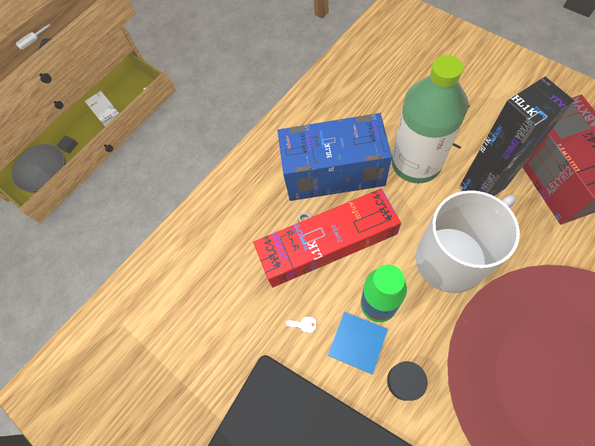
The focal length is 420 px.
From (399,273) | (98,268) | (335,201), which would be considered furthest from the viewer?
(98,268)

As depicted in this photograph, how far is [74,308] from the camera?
1.341 meters

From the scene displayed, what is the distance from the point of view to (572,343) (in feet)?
1.569

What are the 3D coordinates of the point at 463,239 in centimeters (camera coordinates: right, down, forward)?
(21.1, 2.1, 53.7)

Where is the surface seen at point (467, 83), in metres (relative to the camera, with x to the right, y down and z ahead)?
(0.255, -0.209, 0.634)

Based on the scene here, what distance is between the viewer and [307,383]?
0.479 metres

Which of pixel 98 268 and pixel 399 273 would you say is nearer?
pixel 399 273

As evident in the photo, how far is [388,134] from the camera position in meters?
0.611

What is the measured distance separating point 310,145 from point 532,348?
1.148 feet

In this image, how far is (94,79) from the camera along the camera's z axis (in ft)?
4.964

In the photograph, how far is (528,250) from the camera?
1.731 ft

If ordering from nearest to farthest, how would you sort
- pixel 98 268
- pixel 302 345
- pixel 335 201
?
pixel 302 345
pixel 335 201
pixel 98 268

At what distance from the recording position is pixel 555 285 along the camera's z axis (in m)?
0.495

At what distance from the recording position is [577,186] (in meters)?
0.484

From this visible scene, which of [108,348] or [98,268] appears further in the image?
[98,268]

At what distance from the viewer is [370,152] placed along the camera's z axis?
1.690ft

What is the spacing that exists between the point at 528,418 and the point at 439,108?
1.129 ft

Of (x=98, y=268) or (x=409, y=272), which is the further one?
(x=98, y=268)

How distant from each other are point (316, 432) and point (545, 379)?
25.9 centimetres

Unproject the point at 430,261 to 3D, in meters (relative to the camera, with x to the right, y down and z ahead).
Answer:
(0.149, 0.043, 0.476)

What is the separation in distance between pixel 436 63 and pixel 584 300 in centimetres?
32.2

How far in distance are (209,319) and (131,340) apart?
0.101 meters

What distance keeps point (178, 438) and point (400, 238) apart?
356 mm
